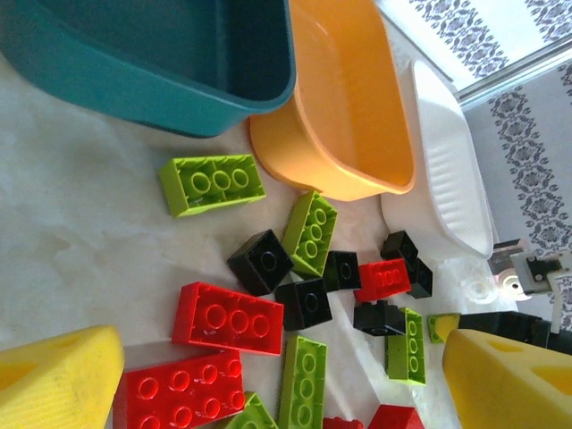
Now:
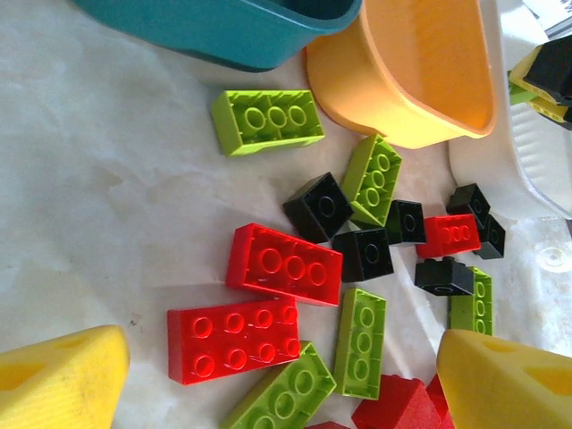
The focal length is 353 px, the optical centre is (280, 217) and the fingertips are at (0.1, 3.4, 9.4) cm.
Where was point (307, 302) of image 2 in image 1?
[251, 353]
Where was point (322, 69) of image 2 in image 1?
[263, 135]
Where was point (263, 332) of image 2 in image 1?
[208, 387]
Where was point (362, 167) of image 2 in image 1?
[301, 222]
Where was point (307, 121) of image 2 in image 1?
[250, 183]
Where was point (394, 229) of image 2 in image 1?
[332, 277]
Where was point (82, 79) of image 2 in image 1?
[32, 148]
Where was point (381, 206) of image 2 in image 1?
[319, 256]
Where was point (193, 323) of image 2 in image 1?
[139, 385]
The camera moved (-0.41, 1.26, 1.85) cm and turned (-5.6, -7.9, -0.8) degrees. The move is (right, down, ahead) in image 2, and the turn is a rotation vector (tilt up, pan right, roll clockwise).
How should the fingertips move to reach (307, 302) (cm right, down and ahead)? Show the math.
Match in image 1: (251, 353)
Lens distortion: small, but the shift is too small to rely on once the turn is undone
Estimated depth ≈ 20.1 cm
Right of the camera = (x − centre x) × depth ÷ focal length = (307 − 280) × 20.1 ÷ 353 = 1.5 cm
Down from the camera = (y − centre y) × depth ÷ focal length = (302 − 217) × 20.1 ÷ 353 = 4.8 cm
From the fingertips = (right, down, depth) − fingertips = (1.5, 4.8, 20.1) − (0.1, 3.4, 9.4) = (1.4, 1.4, 10.7) cm
Is that point where the fingertips would close? no
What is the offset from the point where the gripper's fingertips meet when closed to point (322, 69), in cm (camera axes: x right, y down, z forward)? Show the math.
Match in image 1: (263, 135)
Lens distortion: small
Corrected for the turn = (263, 135) rotated by (5.6, 7.9, 0.8) degrees = (313, 97)
Shift in y = 97 − 69 = 28 px
Pixels from centre = 97 − 217 = -120 px
Depth = (focal length × move down − pixels from centre × move ahead) ÷ shift = (353 × 1.26 − (-120) × 1.85) ÷ 28 = (444.78 − (-222)) ÷ 28 = 666.78 ÷ 28 = 23.8 cm
Right of the camera = (x − centre x) × depth ÷ focal length = (322 − 280) × 23.8 ÷ 353 = 2.8 cm
Down from the camera = (y − centre y) × depth ÷ focal length = (69 − 217) × 23.8 ÷ 353 = -10.0 cm
From the fingertips = (right, down, depth) − fingertips = (2.8, -10.0, 23.8) − (0.1, 3.4, 9.4) = (2.7, -13.4, 14.4) cm
Is that point where the fingertips would close? no
